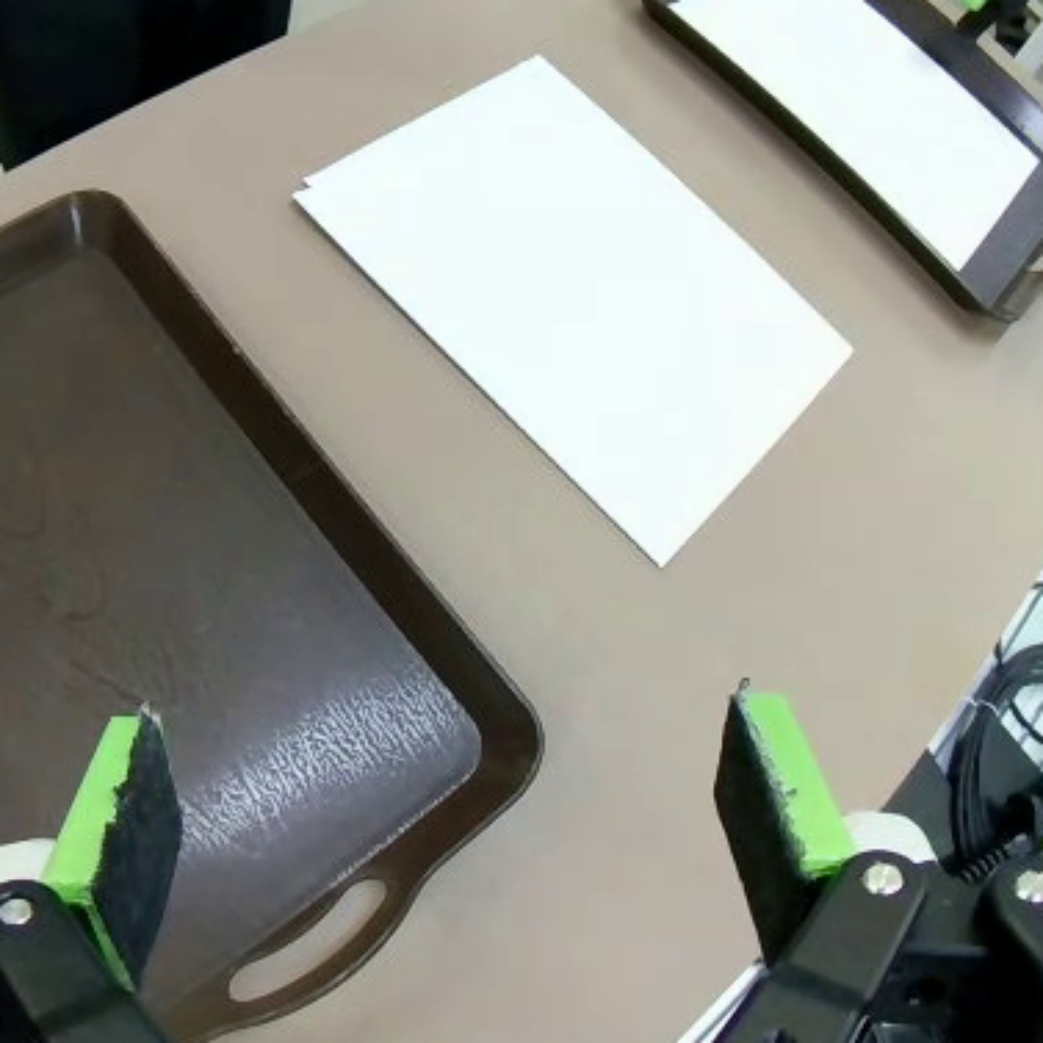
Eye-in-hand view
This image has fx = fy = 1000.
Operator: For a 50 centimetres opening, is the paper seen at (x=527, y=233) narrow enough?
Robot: yes
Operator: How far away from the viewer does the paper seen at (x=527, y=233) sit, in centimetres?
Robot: 60 centimetres
